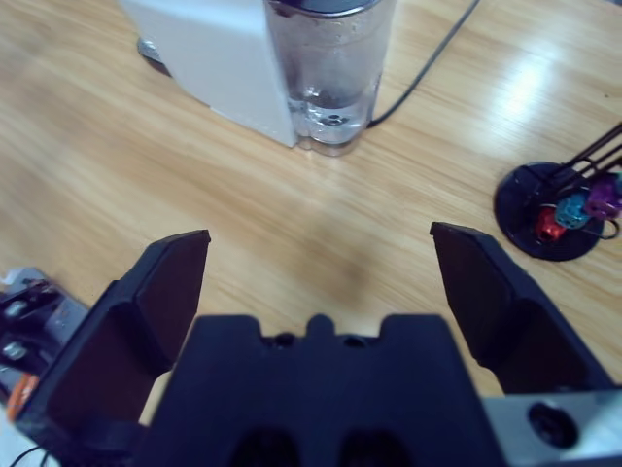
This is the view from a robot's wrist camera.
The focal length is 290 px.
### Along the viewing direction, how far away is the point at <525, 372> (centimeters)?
Roughly 7.7 centimeters from the viewpoint.

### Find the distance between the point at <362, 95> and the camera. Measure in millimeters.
Depth: 264 millimeters.

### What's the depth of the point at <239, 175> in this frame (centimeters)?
About 34.0 centimeters from the camera.

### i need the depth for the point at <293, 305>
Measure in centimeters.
I'd say 29.7 centimeters.

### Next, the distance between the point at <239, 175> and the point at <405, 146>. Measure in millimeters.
Estimated: 198 millimeters.

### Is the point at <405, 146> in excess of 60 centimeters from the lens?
no

